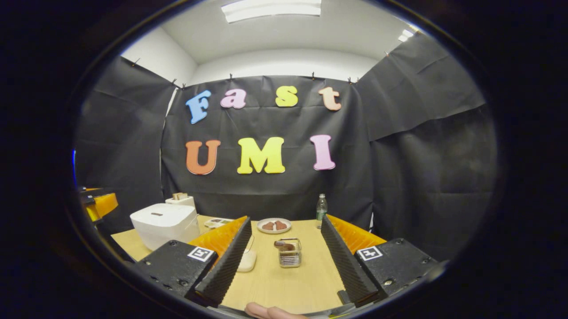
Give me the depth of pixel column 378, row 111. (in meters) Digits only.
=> 0.879
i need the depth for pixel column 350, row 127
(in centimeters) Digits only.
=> 107.6
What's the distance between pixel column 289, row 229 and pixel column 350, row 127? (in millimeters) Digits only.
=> 989
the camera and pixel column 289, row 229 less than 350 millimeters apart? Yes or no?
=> No
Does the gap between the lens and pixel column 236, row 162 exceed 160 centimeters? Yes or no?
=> No
